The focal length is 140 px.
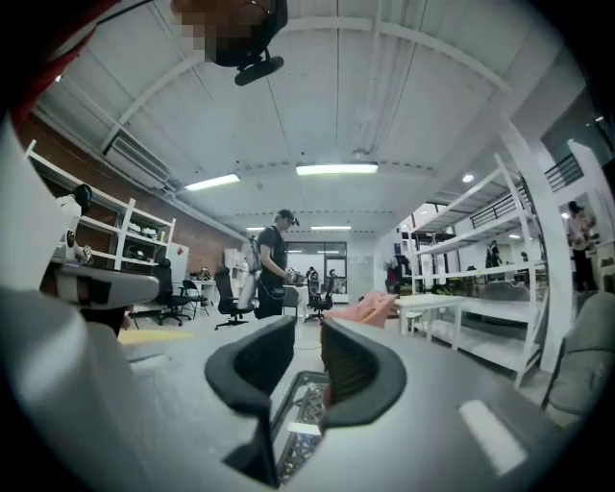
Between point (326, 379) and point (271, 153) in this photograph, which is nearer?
point (326, 379)

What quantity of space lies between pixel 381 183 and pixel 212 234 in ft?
16.910

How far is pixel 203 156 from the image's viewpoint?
1915mm

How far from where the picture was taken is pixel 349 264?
5.441 m

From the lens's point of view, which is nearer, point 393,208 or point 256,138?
point 256,138

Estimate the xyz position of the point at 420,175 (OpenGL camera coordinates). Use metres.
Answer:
(1.966, 1.259, -2.036)

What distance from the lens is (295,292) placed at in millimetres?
2923

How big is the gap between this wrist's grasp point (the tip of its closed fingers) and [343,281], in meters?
5.737

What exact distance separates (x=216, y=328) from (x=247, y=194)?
2920mm

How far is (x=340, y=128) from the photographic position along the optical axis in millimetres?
1581

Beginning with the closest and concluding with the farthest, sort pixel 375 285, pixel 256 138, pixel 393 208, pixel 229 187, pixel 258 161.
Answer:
pixel 256 138, pixel 258 161, pixel 229 187, pixel 393 208, pixel 375 285

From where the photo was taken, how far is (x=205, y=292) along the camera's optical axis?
358.6cm

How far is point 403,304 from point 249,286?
1566 mm

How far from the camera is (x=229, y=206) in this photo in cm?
375.8

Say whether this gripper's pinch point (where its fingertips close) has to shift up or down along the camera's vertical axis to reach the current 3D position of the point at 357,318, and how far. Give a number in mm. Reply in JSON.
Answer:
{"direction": "down", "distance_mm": 770}

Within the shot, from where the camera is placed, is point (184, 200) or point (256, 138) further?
point (184, 200)

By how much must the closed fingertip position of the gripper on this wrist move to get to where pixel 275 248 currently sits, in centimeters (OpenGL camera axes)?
(-35.6, 3.0, -139.9)

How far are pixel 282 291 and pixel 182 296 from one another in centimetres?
244.4

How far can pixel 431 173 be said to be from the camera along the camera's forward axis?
2.015m

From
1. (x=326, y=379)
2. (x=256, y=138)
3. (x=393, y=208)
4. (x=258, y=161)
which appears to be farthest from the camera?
(x=393, y=208)

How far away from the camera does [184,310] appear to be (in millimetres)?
2500

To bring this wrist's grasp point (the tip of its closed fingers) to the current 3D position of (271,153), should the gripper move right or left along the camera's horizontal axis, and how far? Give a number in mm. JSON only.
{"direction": "left", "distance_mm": 605}

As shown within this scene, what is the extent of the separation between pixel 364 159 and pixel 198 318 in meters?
4.361

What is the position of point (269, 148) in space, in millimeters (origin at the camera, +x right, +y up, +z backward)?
(-619, 1517, -1944)

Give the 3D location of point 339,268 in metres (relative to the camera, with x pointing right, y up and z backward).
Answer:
(1.175, -0.870, -5.509)

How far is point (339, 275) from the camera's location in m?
5.479

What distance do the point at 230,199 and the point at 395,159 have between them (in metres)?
3.806
